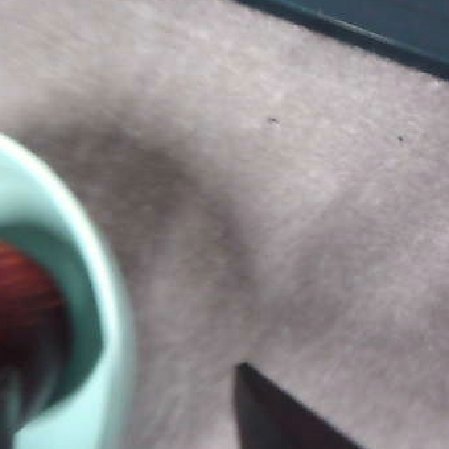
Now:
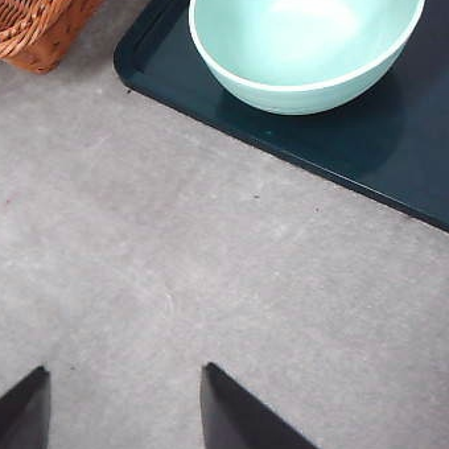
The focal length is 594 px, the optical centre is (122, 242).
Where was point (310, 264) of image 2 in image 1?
[394, 259]
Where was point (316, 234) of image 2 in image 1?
[401, 192]
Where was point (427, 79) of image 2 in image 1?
out of view
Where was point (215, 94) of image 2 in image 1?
out of view
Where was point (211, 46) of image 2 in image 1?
out of view
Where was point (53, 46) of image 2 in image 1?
out of view
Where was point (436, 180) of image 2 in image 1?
out of view
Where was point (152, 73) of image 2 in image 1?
out of view
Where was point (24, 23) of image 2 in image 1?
out of view
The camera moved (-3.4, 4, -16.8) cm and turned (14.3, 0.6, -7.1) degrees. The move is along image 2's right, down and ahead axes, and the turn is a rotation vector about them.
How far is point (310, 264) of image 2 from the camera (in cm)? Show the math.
Same point in image 1: (394, 259)
Lens distortion: small
With the camera's turn undone = (394, 259) rotated by (-14.3, -0.6, 7.1) degrees = (385, 446)
Parallax in y = 446 − 264 = 182 px
Pixels from centre = 446 − 242 = 204 px
Depth = (focal length × move down − pixels from centre × move ahead) / parallax = (594 × 4 − 204 × (-16.8)) / 182 = (2376 − (-3427.2)) / 182 = 5803.2 / 182 = 31.9 cm
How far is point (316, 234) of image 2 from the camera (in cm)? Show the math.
Same point in image 1: (401, 192)
Lens distortion: small
With the camera's turn undone = (401, 192) rotated by (-14.3, -0.6, 7.1) degrees = (393, 376)
Parallax in y = 376 − 234 = 142 px
Pixels from centre = 376 − 242 = 134 px
Depth = (focal length × move down − pixels from centre × move ahead) / parallax = (594 × 4 − 134 × (-16.8)) / 142 = (2376 − (-2251.2)) / 142 = 4627.2 / 142 = 32.6 cm
